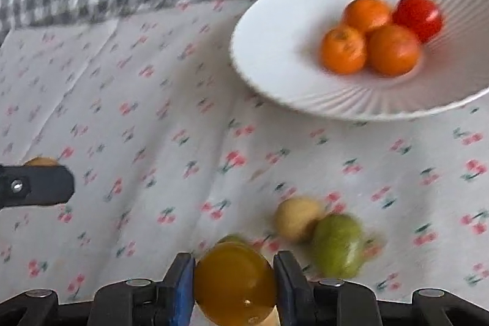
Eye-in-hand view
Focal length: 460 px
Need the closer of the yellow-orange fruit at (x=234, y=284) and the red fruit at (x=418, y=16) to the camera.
The yellow-orange fruit.
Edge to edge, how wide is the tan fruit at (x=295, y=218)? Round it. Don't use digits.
Two centimetres.
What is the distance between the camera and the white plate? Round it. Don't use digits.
Thirty-two centimetres.
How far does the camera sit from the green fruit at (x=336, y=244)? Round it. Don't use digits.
Twenty-two centimetres.
